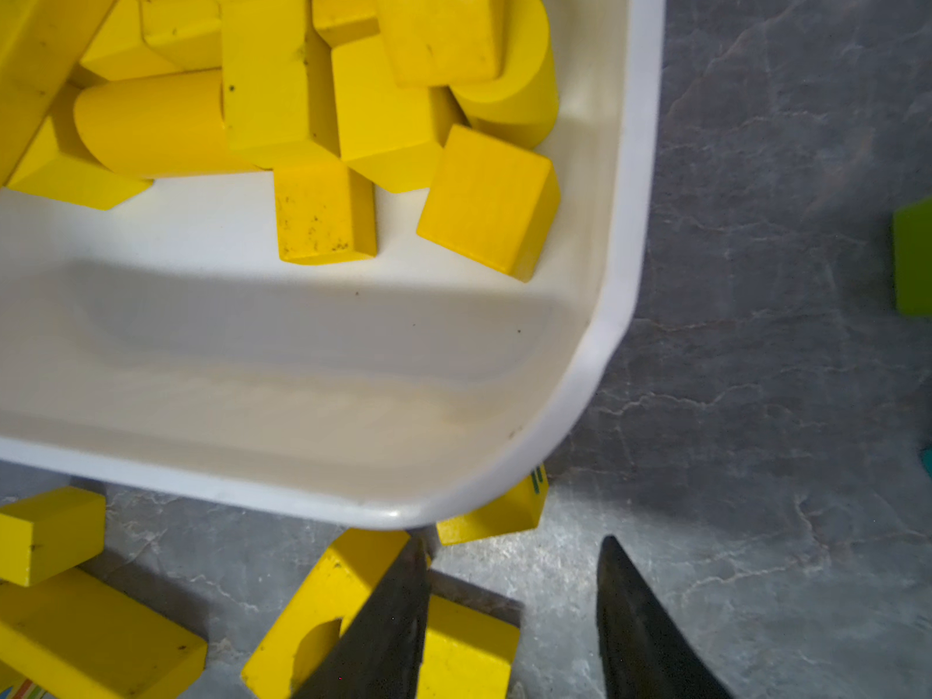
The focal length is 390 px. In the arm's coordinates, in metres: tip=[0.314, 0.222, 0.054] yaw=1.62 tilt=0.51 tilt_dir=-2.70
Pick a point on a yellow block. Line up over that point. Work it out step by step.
Yellow block: pixel (491, 205)
Spot straight below the gripper: (520, 535)
Gap right in the image ≈ -0.007 m
Gap up in the image ≈ 0.082 m
Image right, in the arm's axes = (cos(yaw), sin(yaw)) = (cos(1.62), sin(1.62)) = (-0.049, 0.999)
Image up, in the arm's axes = (-sin(yaw), cos(yaw)) = (-0.999, -0.049)
Move = gap right × image right + gap up × image up = -0.007 × (-0.049, 0.999) + 0.082 × (-0.999, -0.049) = (-0.082, -0.011) m
Goal = tip + move = (0.314, 0.222) + (-0.082, -0.011) = (0.232, 0.211) m
Distance to move = √((-0.082)² + (-0.011)²) = 0.083 m
Already lined up (within 0.02 m)? 0.083 ≥ 0.02, so no
